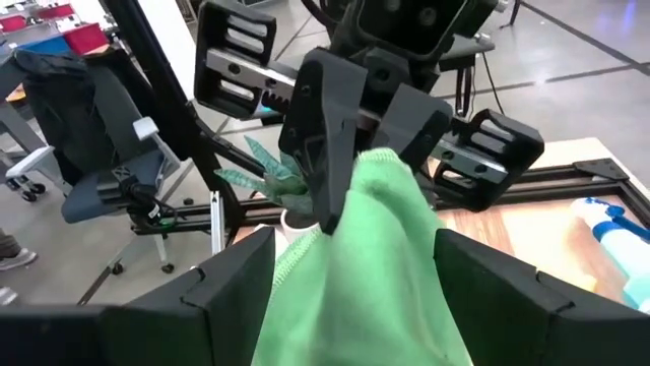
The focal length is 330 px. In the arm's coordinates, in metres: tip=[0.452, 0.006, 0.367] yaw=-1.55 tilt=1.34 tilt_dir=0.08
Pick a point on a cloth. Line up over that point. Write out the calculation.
Cloth: at (371, 234)
Where the gripper would land: (357, 240)
Error right in the image ≈ 0.005 m
Error up in the image ≈ -0.002 m
Image right, in the arm's axes = (cos(yaw), sin(yaw)) = (cos(-1.55), sin(-1.55)) = (0.021, -1.000)
Image up, in the arm's axes = (-sin(yaw), cos(yaw)) = (1.000, 0.021)
Move = error right × image right + error up × image up = 0.005 × (0.021, -1.000) + (-0.002) × (1.000, 0.021) = (-0.002, -0.005) m
Goal = tip + move = (0.452, 0.006) + (-0.002, -0.005) = (0.450, 0.001) m
Length of the move = √((-0.002)² + (-0.005)²) = 0.005 m
Lined up already (within 0.02 m)? 0.005 < 0.02, so yes
